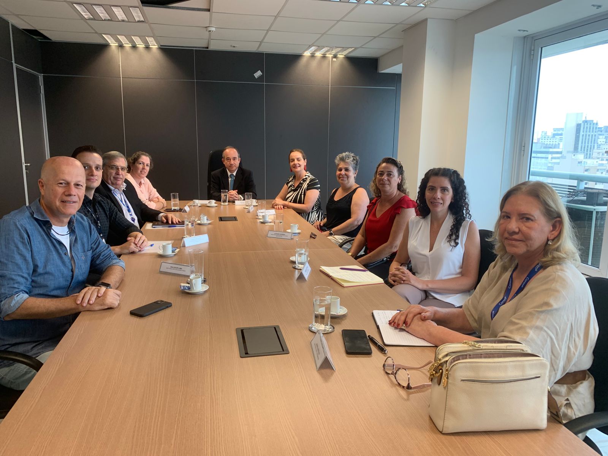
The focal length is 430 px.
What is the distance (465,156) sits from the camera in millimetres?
5152

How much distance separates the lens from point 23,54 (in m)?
6.04

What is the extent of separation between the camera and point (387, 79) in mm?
7758

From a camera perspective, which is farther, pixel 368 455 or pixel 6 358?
pixel 6 358

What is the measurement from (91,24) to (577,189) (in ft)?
20.4

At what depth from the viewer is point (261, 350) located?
1460 millimetres

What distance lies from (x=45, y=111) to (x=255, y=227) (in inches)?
200

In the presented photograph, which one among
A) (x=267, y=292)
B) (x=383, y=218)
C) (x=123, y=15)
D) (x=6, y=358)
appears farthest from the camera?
(x=123, y=15)

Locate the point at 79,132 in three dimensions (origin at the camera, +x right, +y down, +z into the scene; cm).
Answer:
(-364, -156, 691)

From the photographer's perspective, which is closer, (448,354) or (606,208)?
(448,354)

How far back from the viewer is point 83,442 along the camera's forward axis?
100 cm

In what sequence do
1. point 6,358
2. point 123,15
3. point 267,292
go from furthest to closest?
point 123,15, point 267,292, point 6,358

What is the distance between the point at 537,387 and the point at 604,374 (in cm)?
64

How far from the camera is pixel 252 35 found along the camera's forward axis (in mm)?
6180

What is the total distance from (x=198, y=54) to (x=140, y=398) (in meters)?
6.90

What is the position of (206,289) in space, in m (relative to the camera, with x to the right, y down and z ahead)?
(-0.47, 0.29, 2.04)

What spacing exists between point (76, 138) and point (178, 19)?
9.33 ft

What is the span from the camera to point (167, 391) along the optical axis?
1209mm

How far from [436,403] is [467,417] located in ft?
0.26

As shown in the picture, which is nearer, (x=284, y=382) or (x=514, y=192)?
(x=284, y=382)

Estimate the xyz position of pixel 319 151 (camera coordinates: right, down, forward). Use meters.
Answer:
(0.29, -1.39, 7.74)

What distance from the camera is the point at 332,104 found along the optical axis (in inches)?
301

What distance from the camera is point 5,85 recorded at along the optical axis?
5.52 metres
